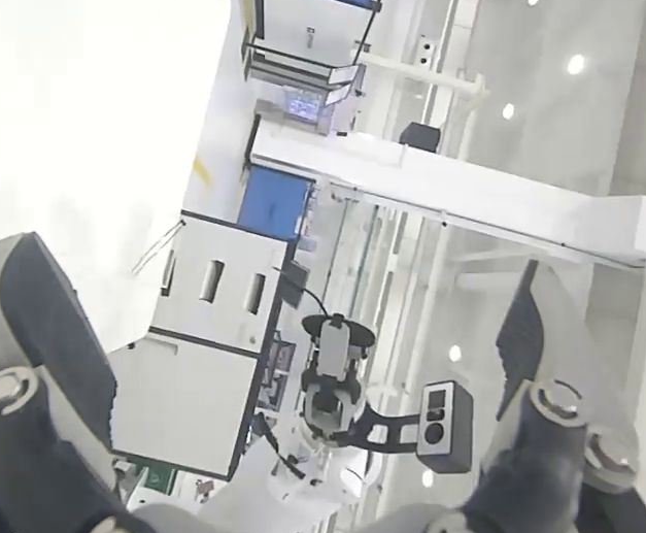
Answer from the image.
What's the distance between the spot at (244,54) and the spot at (459,175)?
(A) 28.3 ft (B) 7.0 ft (C) 17.8 ft (D) 11.2 ft
Answer:
(B)
From the camera, how far is the spot at (580,200)?
(A) 24.2 ft (B) 7.7 ft (C) 13.7 ft
Answer:
(C)
Give the depth of the spot at (244,54) relative to the camera.
(A) 27.5 ft (B) 12.1 ft (C) 18.2 ft
Answer:
(B)
Find the real distance, not the image one, between the spot at (580,200) and the spot at (516,35).
(A) 3.6 ft (B) 5.6 ft (C) 8.8 ft (D) 2.3 ft
Answer:
(C)
Can you estimate how far the spot at (92,271) is from the spot at (514,226)?
(A) 27.5 ft (B) 13.9 ft (C) 7.0 ft
Answer:
(B)
